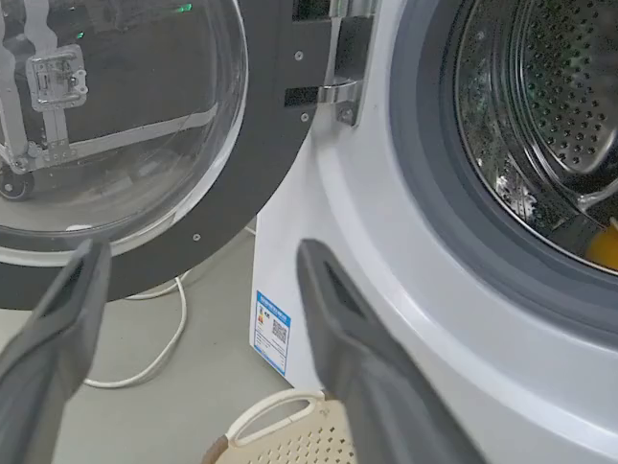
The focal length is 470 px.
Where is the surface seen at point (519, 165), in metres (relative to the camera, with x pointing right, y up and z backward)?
(0.288, 0.094, -0.741)

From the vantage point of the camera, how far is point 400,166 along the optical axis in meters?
0.460

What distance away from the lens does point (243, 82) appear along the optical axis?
1.275 ft

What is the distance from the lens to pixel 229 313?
82.5 centimetres

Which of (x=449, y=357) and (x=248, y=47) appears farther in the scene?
(x=449, y=357)

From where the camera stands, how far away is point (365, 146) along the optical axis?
0.478 metres

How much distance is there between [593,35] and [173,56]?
565mm

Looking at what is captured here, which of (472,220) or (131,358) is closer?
(472,220)

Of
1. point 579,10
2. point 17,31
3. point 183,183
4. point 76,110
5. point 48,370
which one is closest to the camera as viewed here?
point 48,370

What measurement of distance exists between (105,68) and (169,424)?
0.486 m

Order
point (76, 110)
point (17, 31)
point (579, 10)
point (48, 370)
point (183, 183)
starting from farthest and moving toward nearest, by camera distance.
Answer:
point (579, 10)
point (183, 183)
point (76, 110)
point (17, 31)
point (48, 370)

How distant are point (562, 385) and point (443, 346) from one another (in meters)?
0.094

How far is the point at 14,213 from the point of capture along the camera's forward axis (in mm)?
351

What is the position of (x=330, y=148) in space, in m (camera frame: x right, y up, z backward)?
(0.020, 0.086, -0.501)

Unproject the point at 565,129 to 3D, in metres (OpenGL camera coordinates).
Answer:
(0.341, 0.139, -0.728)

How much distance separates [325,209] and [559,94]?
410 mm

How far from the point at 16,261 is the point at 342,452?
40.9 cm

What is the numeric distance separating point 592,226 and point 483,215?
0.271 metres

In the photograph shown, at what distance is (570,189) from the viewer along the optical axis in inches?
29.33

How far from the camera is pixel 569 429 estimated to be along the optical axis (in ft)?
1.338

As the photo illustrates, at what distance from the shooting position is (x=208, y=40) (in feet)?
1.174

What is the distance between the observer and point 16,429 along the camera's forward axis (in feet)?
0.197

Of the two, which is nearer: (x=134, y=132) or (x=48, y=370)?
(x=48, y=370)
